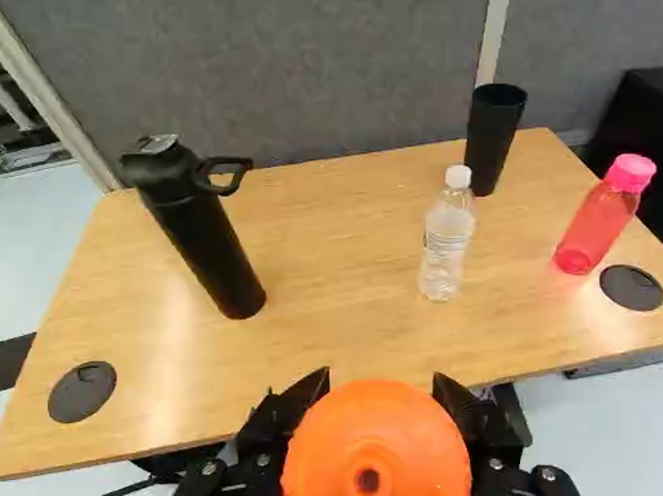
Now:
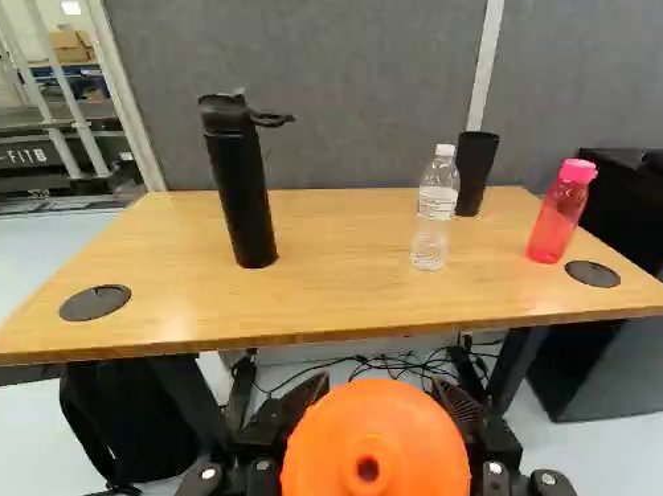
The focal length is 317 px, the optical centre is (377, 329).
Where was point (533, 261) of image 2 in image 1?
[564, 272]
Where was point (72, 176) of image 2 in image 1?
[21, 127]
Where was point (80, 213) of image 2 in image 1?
[44, 169]
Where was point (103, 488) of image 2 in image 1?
[148, 478]
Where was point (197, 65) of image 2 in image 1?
[114, 25]
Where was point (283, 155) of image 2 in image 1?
[250, 125]
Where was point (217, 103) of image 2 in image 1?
[148, 165]
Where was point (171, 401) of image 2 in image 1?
hidden
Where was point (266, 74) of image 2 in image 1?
[206, 22]
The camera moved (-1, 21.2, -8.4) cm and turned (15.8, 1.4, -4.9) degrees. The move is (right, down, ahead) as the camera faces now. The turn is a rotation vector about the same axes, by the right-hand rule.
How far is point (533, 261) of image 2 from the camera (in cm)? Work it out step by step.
Same point in image 1: (564, 272)
Lens distortion: small
With the camera's turn undone = (564, 272) rotated by (-15.8, -1.4, 4.9) degrees = (553, 376)
Parallax in y = 376 - 261 = 115 px
Pixels from centre = 376 - 329 = 47 px
Depth = (focal length * move down - pixels from centre * move ahead) / parallax = (317 * 21.2 - 47 * (-8.4)) / 115 = (6720.4 - (-394.8)) / 115 = 7115.2 / 115 = 61.9 cm
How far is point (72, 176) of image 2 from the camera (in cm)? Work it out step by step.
Same point in image 1: (21, 127)
Lens distortion: too large to triangulate
Depth by eye ≈ 235.7 cm
